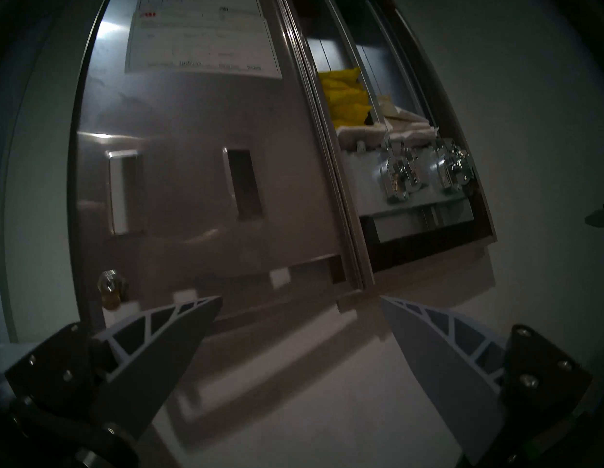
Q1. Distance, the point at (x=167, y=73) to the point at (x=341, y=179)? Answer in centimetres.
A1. That's roughly 25.8 centimetres.

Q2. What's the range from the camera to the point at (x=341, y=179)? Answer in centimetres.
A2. The depth is 30.9 centimetres.

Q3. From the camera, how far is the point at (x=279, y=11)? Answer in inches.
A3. About 13.8 inches.

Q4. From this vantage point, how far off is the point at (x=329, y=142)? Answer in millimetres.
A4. That's 316 millimetres.

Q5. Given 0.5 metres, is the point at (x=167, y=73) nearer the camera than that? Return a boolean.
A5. true

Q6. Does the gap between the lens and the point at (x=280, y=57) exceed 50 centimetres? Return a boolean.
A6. false

